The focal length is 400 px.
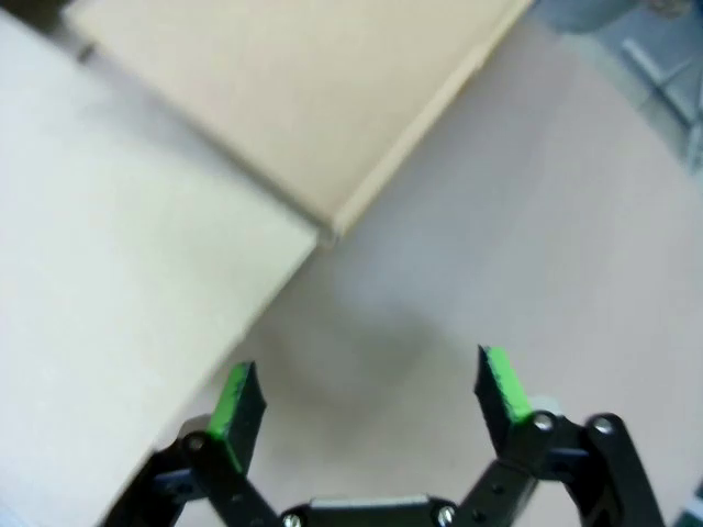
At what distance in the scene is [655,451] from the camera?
262 mm

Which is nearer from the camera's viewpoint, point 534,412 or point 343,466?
point 534,412

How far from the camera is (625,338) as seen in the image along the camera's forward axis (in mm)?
258

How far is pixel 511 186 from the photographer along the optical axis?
0.822 ft

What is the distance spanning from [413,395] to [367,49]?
197mm

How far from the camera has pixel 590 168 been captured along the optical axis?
10.13 inches

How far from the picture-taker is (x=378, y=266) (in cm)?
24.1

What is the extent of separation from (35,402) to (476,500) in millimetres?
118

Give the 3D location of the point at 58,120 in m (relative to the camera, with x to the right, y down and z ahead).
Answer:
(-0.111, -0.057, 0.115)

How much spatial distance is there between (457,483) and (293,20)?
285 millimetres

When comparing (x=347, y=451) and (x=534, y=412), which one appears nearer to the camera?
(x=534, y=412)

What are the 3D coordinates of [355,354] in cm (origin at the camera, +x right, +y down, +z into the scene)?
(0.2, 5.0, 24.0)

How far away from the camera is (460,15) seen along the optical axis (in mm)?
138

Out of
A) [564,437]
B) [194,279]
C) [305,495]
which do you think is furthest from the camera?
[305,495]

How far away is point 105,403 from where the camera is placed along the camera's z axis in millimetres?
93

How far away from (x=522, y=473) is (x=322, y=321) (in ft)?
0.56

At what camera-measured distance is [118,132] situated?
12.1cm
